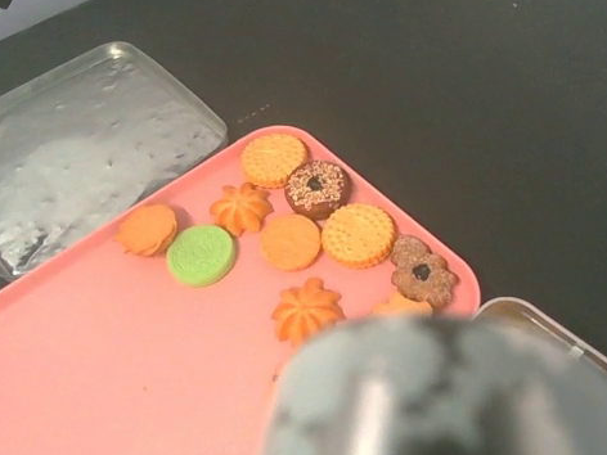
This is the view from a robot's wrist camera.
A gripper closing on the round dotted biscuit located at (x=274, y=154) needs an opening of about 4.7 cm.
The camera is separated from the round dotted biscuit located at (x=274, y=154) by 40.9 cm.
